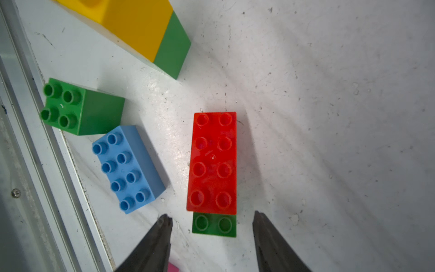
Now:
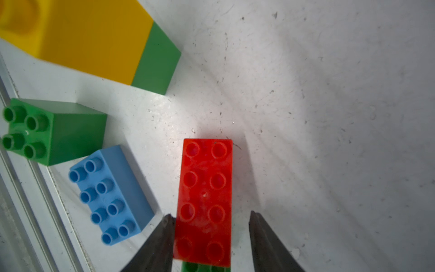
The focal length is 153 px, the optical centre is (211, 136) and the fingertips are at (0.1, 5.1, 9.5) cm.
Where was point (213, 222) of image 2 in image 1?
[221, 176]
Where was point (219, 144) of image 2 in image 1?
[225, 114]
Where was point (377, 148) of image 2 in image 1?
[361, 119]
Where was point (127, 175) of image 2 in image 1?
[142, 150]
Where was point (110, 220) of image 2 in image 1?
[127, 189]
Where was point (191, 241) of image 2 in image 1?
[202, 193]
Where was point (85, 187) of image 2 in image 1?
[106, 159]
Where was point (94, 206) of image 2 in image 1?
[113, 177]
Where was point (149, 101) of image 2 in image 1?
[163, 86]
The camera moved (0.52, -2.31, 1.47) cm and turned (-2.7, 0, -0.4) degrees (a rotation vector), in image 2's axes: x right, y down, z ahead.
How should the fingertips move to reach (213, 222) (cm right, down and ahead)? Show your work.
Same point in image 1: (221, 176)
Lens distortion: small
Corrected for the turn = (221, 176) rotated by (2.7, 0, 0.4) degrees = (221, 168)
Disparity in y = 168 - 222 = -54 px
Pixels from centre = 168 - 136 = 32 px
Depth = (focal length × move down - pixels from centre × move ahead) / disparity = (153 × (-2.31) - 32 × 1.47) / (-54) = (-353.43 - 47.04) / (-54) = -400.47 / (-54) = 7.4 cm
Right of the camera ≈ 0.1 cm
Down from the camera ≈ 3.9 cm
Offset = (right, down, depth) - fingertips = (0.1, 3.9, 7.4) - (0.1, 5.1, 9.5) = (0.0, -1.2, -2.1) cm
Between the fingers? no
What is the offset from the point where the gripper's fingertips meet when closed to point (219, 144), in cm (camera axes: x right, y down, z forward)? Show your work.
Same point in image 1: (225, 114)
Lens distortion: small
Corrected for the turn = (225, 114) rotated by (2.7, 0, 0.4) degrees = (225, 107)
Disparity in y = 107 - 144 = -37 px
Pixels from centre = 107 - 136 = -29 px
Depth = (focal length × move down - pixels from centre × move ahead) / disparity = (153 × (-2.31) - (-29) × 1.47) / (-37) = (-353.43 - (-42.63)) / (-37) = -310.8 / (-37) = 8.4 cm
Right of the camera = (x - centre x) × depth / focal length = (219 - 211) × 8.4 / 153 = 0.4 cm
Down from the camera = (y - centre y) × depth / focal length = (144 - 136) × 8.4 / 153 = 0.4 cm
Offset = (right, down, depth) - fingertips = (0.4, 0.4, 8.4) - (0.1, 5.1, 9.5) = (0.3, -4.7, -1.1) cm
Between the fingers? no
